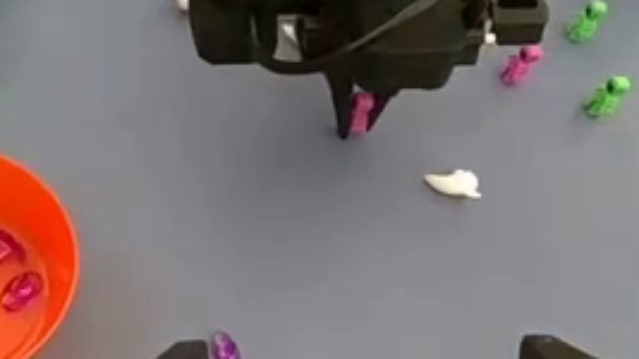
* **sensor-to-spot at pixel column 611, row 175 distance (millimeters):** 538
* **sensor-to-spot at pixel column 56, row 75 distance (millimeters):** 448
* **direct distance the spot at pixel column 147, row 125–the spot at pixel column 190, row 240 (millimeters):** 76
